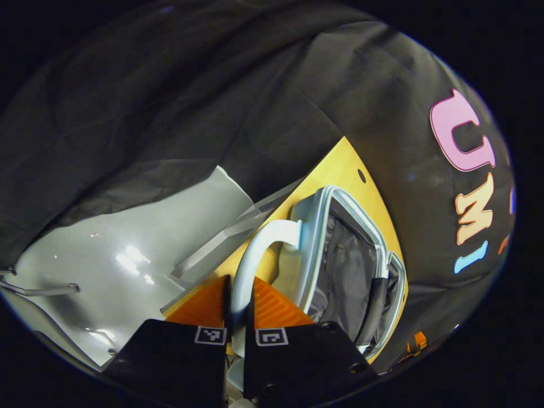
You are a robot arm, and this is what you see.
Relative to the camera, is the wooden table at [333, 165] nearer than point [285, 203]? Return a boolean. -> false
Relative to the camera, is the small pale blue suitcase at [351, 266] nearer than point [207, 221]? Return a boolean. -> true
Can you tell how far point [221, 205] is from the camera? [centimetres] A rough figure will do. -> 99 cm
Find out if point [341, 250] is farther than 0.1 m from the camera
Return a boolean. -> true
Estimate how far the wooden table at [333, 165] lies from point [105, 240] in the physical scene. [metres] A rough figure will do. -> 0.93 m
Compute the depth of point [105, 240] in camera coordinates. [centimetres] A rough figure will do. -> 53 cm
